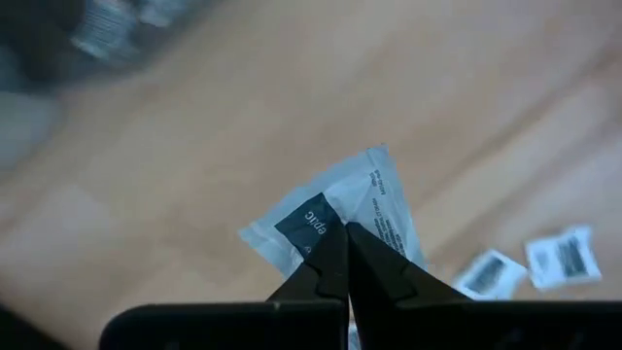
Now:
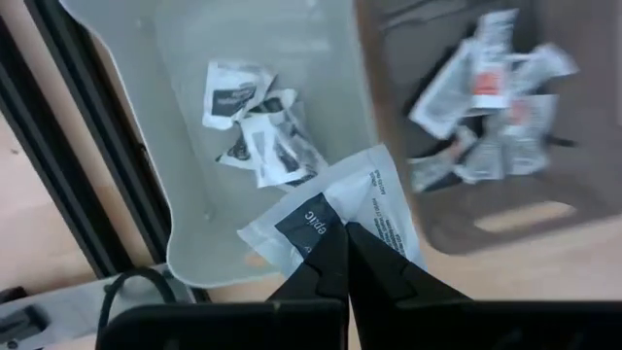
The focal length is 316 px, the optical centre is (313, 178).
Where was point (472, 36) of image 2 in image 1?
out of view
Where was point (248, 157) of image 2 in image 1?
out of view
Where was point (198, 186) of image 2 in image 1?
out of view
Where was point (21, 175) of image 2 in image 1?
out of view
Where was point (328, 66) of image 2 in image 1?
out of view
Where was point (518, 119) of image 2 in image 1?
out of view
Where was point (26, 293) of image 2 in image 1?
out of view
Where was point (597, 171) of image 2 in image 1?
out of view
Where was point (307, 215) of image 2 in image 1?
moved
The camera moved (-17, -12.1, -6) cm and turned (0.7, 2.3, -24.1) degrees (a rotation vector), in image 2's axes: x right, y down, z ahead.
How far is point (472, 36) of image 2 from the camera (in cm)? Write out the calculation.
Same point in image 1: out of view, so can't triangulate
Depth by eye ≈ 22.3 cm
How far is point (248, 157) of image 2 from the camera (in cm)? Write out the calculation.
Same point in image 1: out of view, so can't triangulate
Depth by eye ≈ 24.0 cm
